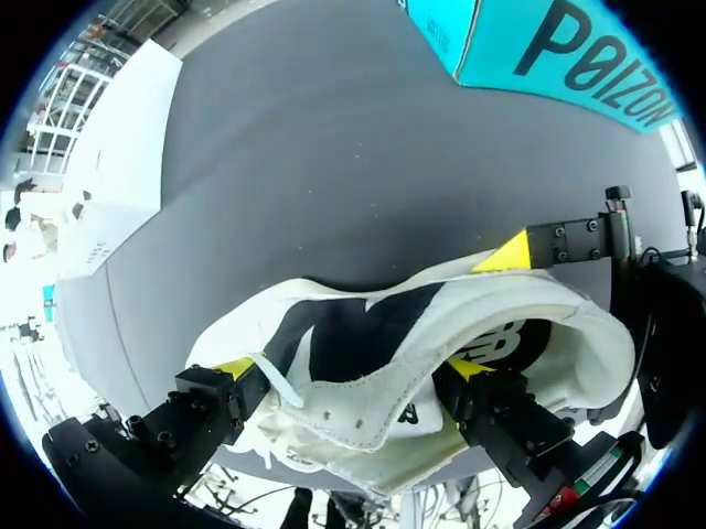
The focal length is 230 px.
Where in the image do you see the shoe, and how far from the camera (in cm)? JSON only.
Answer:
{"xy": [386, 376], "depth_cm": 7.5}

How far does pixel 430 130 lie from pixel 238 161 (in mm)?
162

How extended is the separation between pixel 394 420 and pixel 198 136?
29.0 cm

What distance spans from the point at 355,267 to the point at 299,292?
1.69 inches

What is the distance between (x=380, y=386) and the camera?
0.073 metres

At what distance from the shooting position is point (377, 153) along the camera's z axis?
0.505ft

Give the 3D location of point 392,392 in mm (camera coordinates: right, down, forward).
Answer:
(12, 40, 69)

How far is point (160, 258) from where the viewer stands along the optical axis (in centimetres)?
19.8

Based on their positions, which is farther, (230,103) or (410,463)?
(230,103)

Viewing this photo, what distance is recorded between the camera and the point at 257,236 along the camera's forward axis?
174 mm

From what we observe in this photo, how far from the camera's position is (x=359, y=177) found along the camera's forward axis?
158 millimetres

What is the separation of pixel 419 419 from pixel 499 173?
6.69 inches

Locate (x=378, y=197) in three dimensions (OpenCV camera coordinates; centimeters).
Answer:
(1.7, -5.1, 15.7)

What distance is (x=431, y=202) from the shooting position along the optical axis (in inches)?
5.95

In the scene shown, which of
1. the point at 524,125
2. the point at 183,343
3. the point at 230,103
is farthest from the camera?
the point at 183,343

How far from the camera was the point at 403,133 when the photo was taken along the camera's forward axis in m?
0.149

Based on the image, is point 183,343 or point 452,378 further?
point 183,343

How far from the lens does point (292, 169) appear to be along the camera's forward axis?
16.5cm
